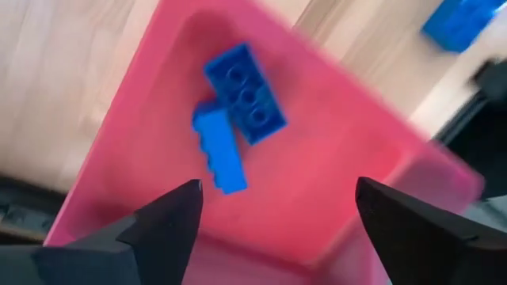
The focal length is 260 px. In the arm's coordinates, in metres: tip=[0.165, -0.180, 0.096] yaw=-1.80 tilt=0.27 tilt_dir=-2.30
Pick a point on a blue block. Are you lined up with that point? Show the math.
Blue block: at (238, 81)
Going straight down, the gripper lands at: (243, 121)
Offset right in the picture ~ -0.002 m
Offset up in the picture ~ 0.027 m
Picture right, in the arm's axes = (cos(yaw), sin(yaw)) = (cos(-1.80), sin(-1.80)) = (-0.227, -0.974)
Picture up, in the arm's axes = (-sin(yaw), cos(yaw)) = (0.974, -0.227)
Move = offset right * picture right + offset up * picture up = -0.002 * (-0.227, -0.974) + 0.027 * (0.974, -0.227) = (0.027, -0.004) m
New position = tip + move = (0.165, -0.180) + (0.027, -0.004) = (0.192, -0.184) m
Distance to move = sqrt(0.027**2 + (-0.004)**2) = 0.027 m
Lined up (within 0.02 m)? 0.027 >= 0.02, so no
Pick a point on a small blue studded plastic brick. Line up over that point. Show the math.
Small blue studded plastic brick: at (462, 17)
Going straight down, the gripper lands at: (243, 121)
Offset right in the picture ~ 0.166 m
Offset up in the picture ~ 0.064 m
Picture right, in the arm's axes = (cos(yaw), sin(yaw)) = (cos(-1.80), sin(-1.80)) = (-0.227, -0.974)
Picture up, in the arm's axes = (-sin(yaw), cos(yaw)) = (0.974, -0.227)
Move = offset right * picture right + offset up * picture up = 0.166 * (-0.227, -0.974) + 0.064 * (0.974, -0.227) = (0.025, -0.176) m
New position = tip + move = (0.165, -0.180) + (0.025, -0.176) = (0.190, -0.356) m
Distance to move = sqrt(0.025**2 + (-0.176)**2) = 0.178 m
Lined up before the move (within 0.02 m)? 0.178 >= 0.02, so no
